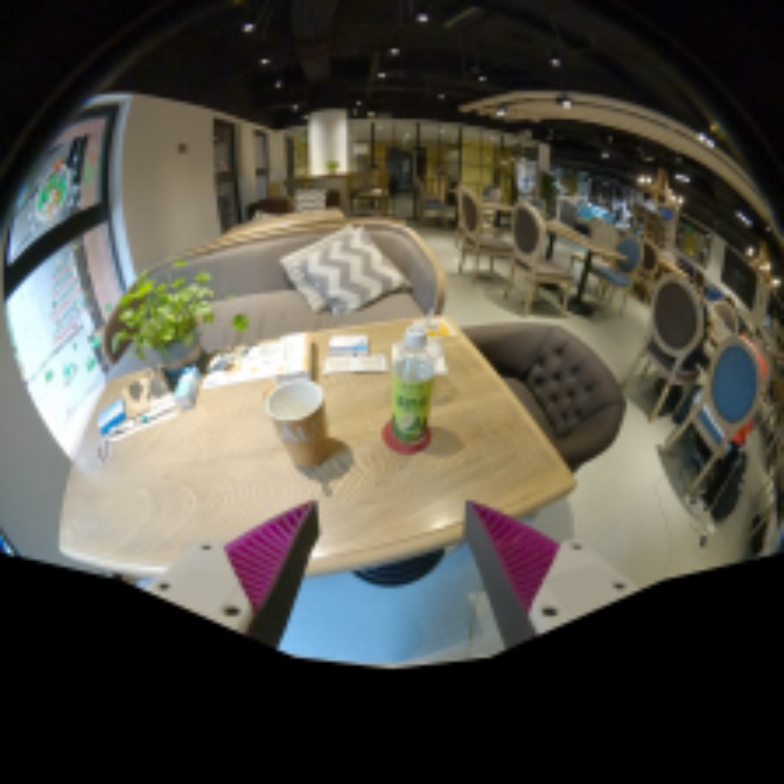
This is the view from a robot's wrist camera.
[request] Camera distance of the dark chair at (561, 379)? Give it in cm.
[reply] It's roughly 93.3 cm from the lens.
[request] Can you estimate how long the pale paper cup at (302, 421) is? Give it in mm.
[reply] 144 mm, roughly.
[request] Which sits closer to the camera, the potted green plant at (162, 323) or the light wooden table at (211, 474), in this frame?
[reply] The light wooden table, by the look of it.
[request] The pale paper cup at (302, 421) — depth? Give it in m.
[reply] 0.418 m or so.
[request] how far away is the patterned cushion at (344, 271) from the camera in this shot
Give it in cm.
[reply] That's 135.1 cm.
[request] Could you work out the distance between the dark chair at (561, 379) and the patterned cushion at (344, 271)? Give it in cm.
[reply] Just about 104.7 cm.
